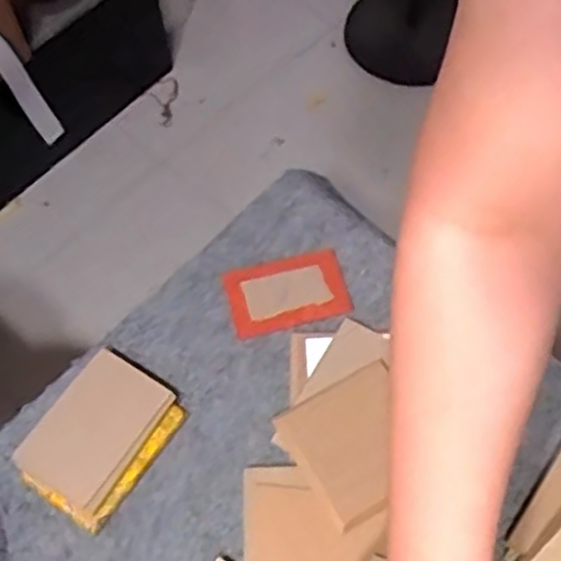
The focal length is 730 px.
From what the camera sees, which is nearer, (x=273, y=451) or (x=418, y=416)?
(x=418, y=416)

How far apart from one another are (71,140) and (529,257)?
145.2 cm

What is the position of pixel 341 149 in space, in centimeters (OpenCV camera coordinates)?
(15.4, -33.1, 188.7)

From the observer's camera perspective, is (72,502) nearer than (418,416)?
No

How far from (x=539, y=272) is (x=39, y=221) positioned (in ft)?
4.56

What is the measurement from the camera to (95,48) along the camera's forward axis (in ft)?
5.25

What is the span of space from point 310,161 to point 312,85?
8.31 inches

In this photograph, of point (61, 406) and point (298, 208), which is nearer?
point (61, 406)

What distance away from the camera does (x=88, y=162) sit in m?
1.73

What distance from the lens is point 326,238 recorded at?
2.399 ft

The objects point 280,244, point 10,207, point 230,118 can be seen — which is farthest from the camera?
point 230,118

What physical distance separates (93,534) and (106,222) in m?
1.23

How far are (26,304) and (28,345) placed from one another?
8.6 centimetres

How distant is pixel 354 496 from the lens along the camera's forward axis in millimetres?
583

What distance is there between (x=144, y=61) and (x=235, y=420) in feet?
4.32

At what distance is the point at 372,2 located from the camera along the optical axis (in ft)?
5.94

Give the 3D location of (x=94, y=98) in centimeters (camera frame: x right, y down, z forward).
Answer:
(-41.9, -40.6, 167.0)

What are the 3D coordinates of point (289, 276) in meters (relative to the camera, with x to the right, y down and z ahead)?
(0.008, -0.003, 0.706)

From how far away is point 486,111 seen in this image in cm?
32.4

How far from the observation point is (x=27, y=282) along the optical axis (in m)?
1.51

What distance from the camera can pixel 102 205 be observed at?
1747mm

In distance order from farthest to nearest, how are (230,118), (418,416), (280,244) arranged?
(230,118), (280,244), (418,416)

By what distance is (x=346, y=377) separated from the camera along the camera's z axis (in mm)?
635
